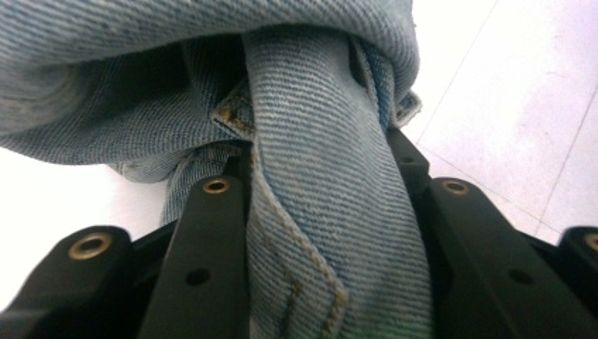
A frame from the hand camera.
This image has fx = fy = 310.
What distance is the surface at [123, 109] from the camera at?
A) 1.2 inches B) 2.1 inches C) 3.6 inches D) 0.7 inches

C

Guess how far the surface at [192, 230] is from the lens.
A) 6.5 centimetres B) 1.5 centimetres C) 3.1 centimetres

A

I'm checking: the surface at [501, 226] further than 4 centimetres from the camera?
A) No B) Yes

B

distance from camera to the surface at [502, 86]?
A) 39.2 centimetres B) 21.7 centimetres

B

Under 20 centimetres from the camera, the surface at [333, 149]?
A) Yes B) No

A

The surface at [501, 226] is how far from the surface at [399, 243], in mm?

22 millimetres

